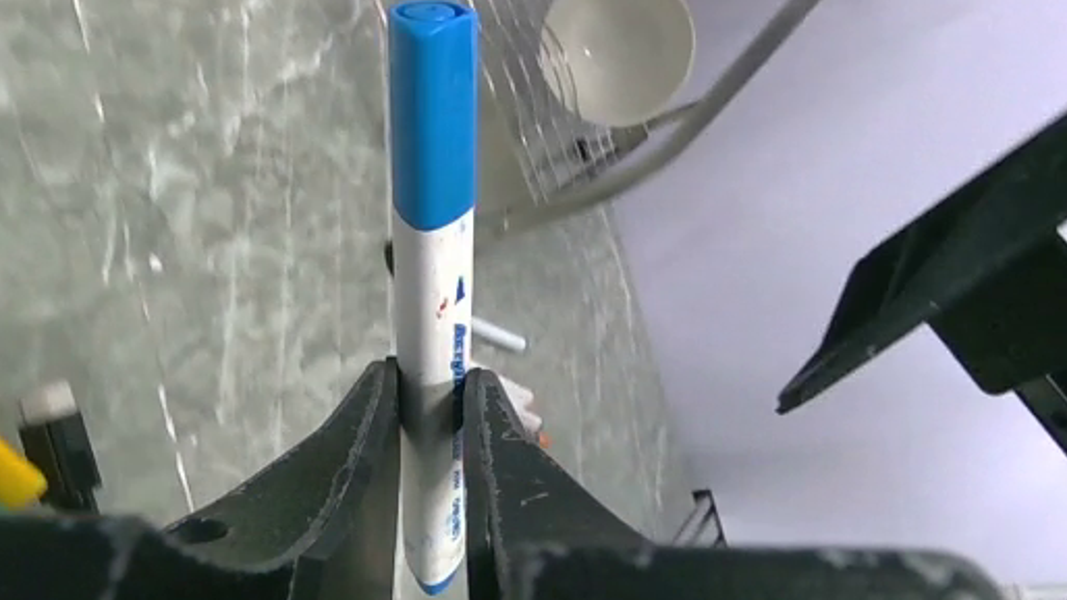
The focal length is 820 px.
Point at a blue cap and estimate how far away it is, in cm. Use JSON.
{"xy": [434, 34], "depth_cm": 10.3}
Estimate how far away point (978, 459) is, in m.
0.712
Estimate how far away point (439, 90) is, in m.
0.107
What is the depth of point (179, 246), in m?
0.289
